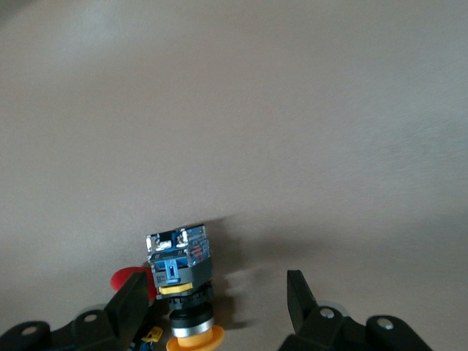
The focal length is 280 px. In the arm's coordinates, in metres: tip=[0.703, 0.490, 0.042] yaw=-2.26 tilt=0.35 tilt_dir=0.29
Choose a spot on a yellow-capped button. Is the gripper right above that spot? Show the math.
Yellow-capped button: pixel (178, 281)
Spot straight below the gripper: (237, 263)
Error right in the picture ≈ -0.028 m
Error up in the picture ≈ -0.005 m
Picture right, in the arm's axes = (cos(yaw), sin(yaw)) = (cos(-2.26), sin(-2.26)) = (-0.636, -0.772)
Picture up, in the arm's axes = (-sin(yaw), cos(yaw)) = (0.772, -0.636)
Move = error right × picture right + error up × picture up = -0.028 × (-0.636, -0.772) + (-0.005) × (0.772, -0.636) = (0.014, 0.025) m
Goal = tip + move = (0.703, 0.490) + (0.014, 0.025) = (0.717, 0.515) m
Distance to move = √(0.014² + 0.025²) = 0.029 m
Lined up (within 0.02 m)? 0.029 ≥ 0.02, so no
